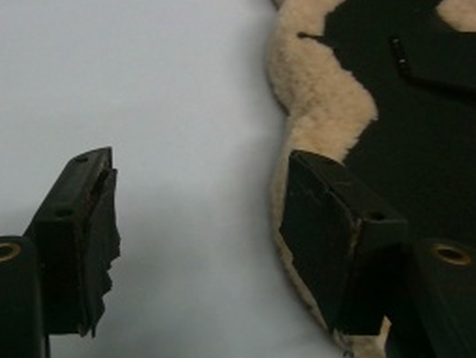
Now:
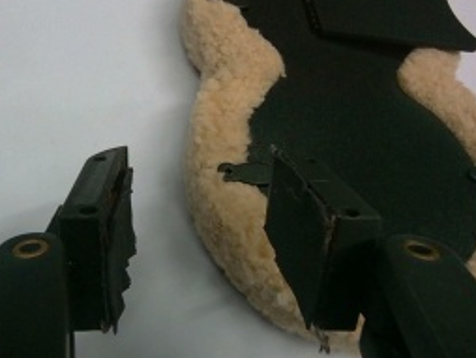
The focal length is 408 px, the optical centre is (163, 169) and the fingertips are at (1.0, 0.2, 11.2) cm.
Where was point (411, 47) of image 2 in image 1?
out of view
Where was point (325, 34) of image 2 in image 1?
[415, 81]
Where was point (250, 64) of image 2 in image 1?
[344, 105]
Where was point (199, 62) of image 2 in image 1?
[288, 98]
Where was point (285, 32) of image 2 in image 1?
[376, 76]
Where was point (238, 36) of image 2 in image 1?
[332, 77]
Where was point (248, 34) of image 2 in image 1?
[341, 75]
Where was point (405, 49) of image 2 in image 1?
out of view
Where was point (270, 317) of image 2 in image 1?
out of view
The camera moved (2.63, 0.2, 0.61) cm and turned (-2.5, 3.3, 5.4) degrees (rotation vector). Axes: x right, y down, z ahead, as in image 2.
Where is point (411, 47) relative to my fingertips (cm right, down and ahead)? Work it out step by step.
Same point in image 1: out of view, so can't triangulate
Estimated depth ≈ 18.1 cm
Right of the camera = (x − centre x) × depth ÷ focal length = (411 − 163) × 18.1 ÷ 408 = 11.0 cm
Down from the camera = (y − centre y) × depth ÷ focal length = (47 − 169) × 18.1 ÷ 408 = -5.4 cm
Offset = (right, down, depth) − fingertips = (11.0, -5.4, 18.1) − (1.0, 0.2, 11.2) = (10.0, -5.6, 6.9) cm
Between the fingers? no
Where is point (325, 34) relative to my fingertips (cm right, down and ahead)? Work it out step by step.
Same point in image 1: (415, 81)
Lens distortion: small
With the camera's turn undone = (415, 81) rotated by (2.5, -3.3, -5.4) degrees = (376, 44)
Parallax in x = 376 − 325 = 51 px
Pixels from centre = 376 − 163 = 213 px
Depth = (focal length × move right − pixels from centre × move ahead) ÷ parallax = (408 × 2.63 − 213 × 0.61) ÷ 51 = (1073.04 − 129.93) ÷ 51 = 943.11 ÷ 51 = 18.5 cm
Right of the camera = (x − centre x) × depth ÷ focal length = (325 − 163) × 18.5 ÷ 408 = 7.3 cm
Down from the camera = (y − centre y) × depth ÷ focal length = (34 − 169) × 18.5 ÷ 408 = -6.1 cm
Offset = (right, down, depth) − fingertips = (7.3, -6.1, 18.5) − (1.0, 0.2, 11.2) = (6.3, -6.3, 7.3) cm
Between the fingers? no
